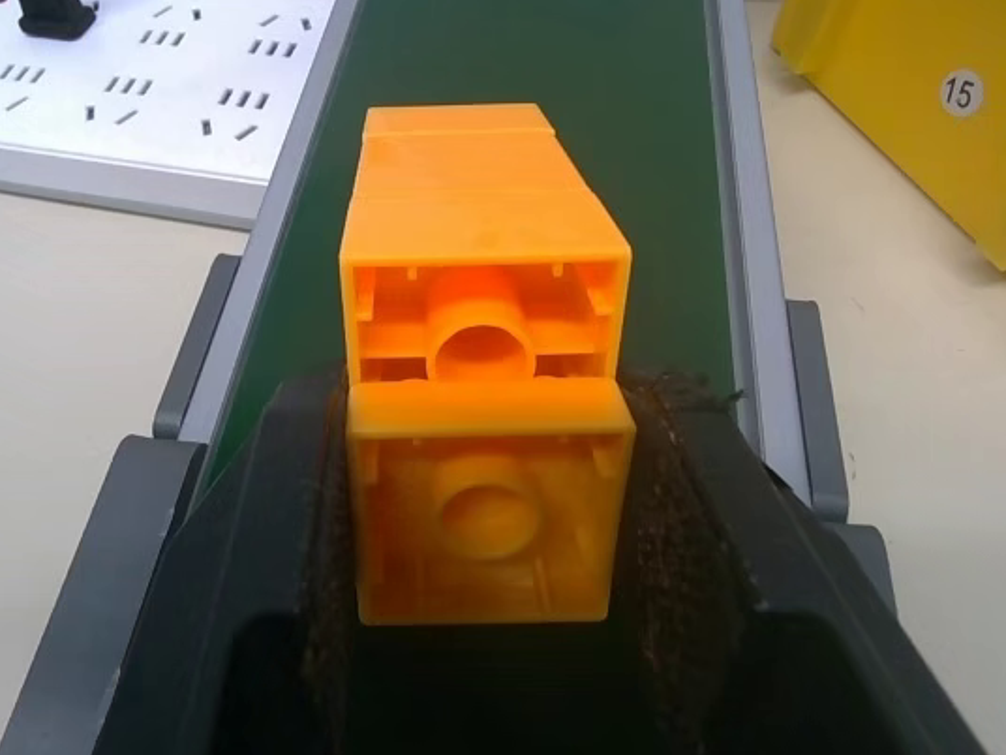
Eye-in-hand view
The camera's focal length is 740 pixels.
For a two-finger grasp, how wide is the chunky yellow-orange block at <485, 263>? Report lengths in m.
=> 0.032
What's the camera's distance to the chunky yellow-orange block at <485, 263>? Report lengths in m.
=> 0.086
